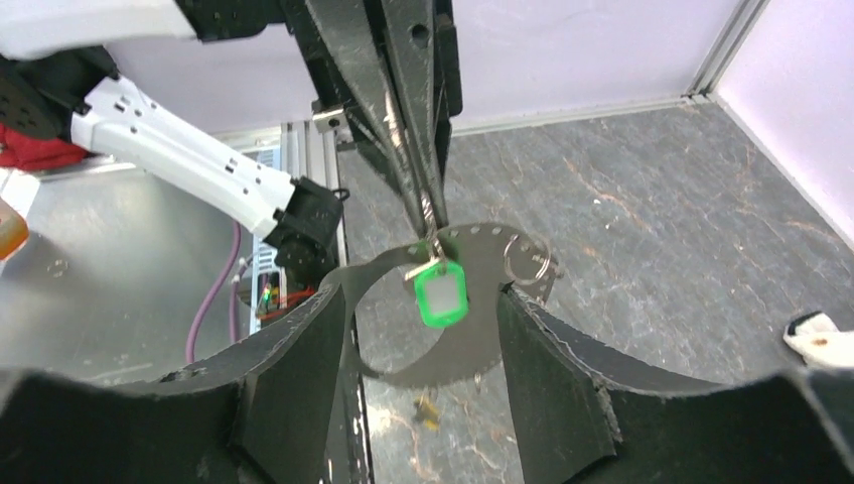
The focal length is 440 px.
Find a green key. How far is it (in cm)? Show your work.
Location: (440, 282)
Edges: (416, 299), (465, 290)
Apparent span = sqrt((465 - 416)^2 + (299 - 290)^2) = 50 px
Real span: about 2.1 cm
Depth = focal length * real span / apparent span = 440 * 2.1 / 50 = 18.5 cm
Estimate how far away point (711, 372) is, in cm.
51.1
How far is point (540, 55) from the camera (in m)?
0.741
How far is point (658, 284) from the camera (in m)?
0.579
